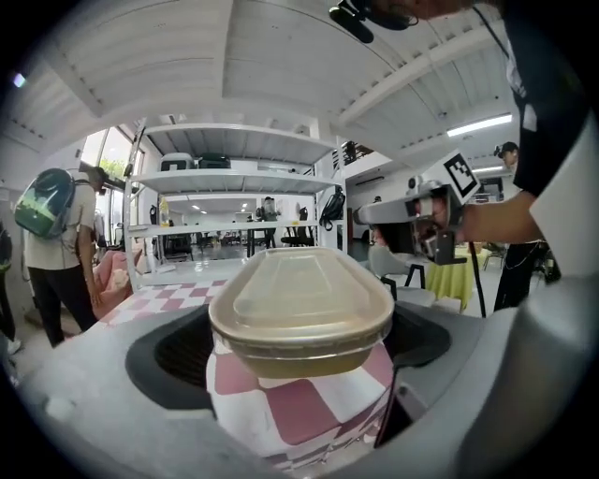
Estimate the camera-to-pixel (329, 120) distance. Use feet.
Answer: Approx. 6.5 ft.
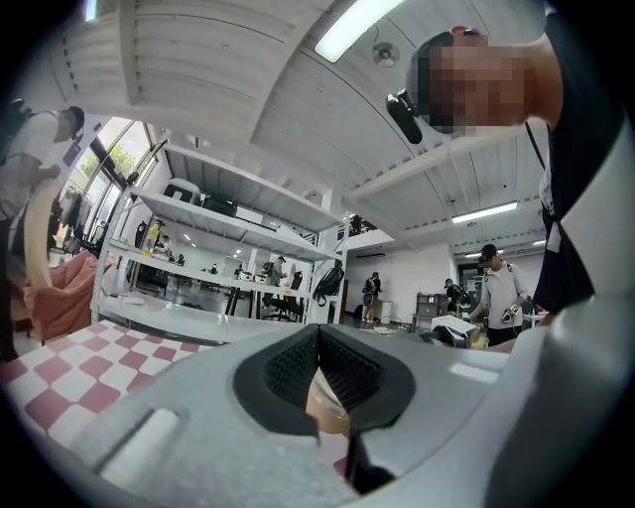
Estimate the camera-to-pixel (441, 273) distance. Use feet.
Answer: Approx. 12.3 ft.
